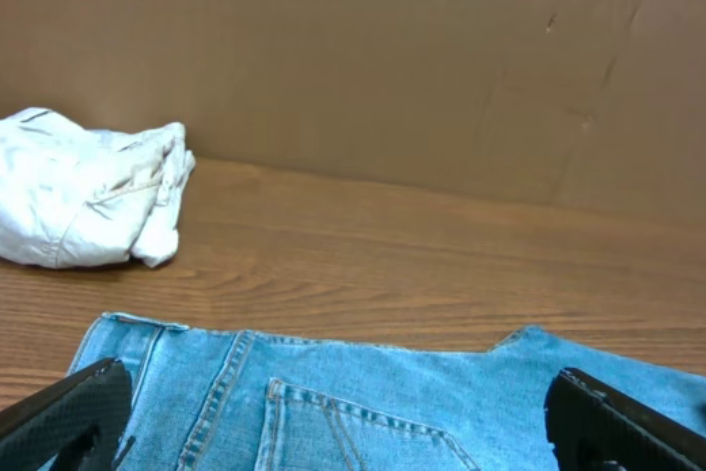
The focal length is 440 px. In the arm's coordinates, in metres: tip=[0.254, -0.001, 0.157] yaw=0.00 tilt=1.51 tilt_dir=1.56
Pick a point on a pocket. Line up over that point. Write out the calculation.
Pocket: pixel (327, 435)
Going straight down, the gripper lands: below the picture
Error right in the picture ≈ 0.020 m
Error up in the picture ≈ 0.107 m
Picture right, in the arm's axes = (cos(yaw), sin(yaw)) = (cos(0.00), sin(0.00)) = (1.000, 0.000)
Picture up, in the arm's axes = (-sin(yaw), cos(yaw)) = (0.000, 1.000)
Move = error right × picture right + error up × picture up = 0.020 × (1.000, 0.000) + 0.107 × (0.000, 1.000) = (0.020, 0.107) m
Goal = tip + move = (0.254, -0.001) + (0.020, 0.107) = (0.274, 0.106) m
Length of the move = √(0.020² + 0.107²) = 0.109 m
Lined up before the move (within 0.02 m)? 0.109 ≥ 0.02, so no
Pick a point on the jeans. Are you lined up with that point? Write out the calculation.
Jeans: pixel (254, 401)
Going straight down, the gripper lands: below the picture
Error right in the picture ≈ -0.029 m
Error up in the picture ≈ 0.125 m
Picture right, in the arm's axes = (cos(yaw), sin(yaw)) = (cos(0.00), sin(0.00)) = (1.000, 0.000)
Picture up, in the arm's axes = (-sin(yaw), cos(yaw)) = (0.000, 1.000)
Move = error right × picture right + error up × picture up = -0.029 × (1.000, 0.000) + 0.125 × (0.000, 1.000) = (-0.029, 0.125) m
Goal = tip + move = (0.254, -0.001) + (-0.029, 0.125) = (0.225, 0.124) m
Length of the move = √((-0.029)² + 0.125²) = 0.128 m
Lined up (within 0.02 m)? 0.128 ≥ 0.02, so no
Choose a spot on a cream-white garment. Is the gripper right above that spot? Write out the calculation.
Cream-white garment: pixel (40, 192)
Going straight down, the gripper lands: below the picture
Error right in the picture ≈ -0.235 m
Error up in the picture ≈ 0.262 m
Picture right, in the arm's axes = (cos(yaw), sin(yaw)) = (cos(0.00), sin(0.00)) = (1.000, 0.000)
Picture up, in the arm's axes = (-sin(yaw), cos(yaw)) = (0.000, 1.000)
Move = error right × picture right + error up × picture up = -0.235 × (1.000, 0.000) + 0.262 × (0.000, 1.000) = (-0.235, 0.262) m
Goal = tip + move = (0.254, -0.001) + (-0.235, 0.262) = (0.019, 0.261) m
Length of the move = √((-0.235)² + 0.262²) = 0.352 m
Lined up (within 0.02 m)? 0.352 ≥ 0.02, so no
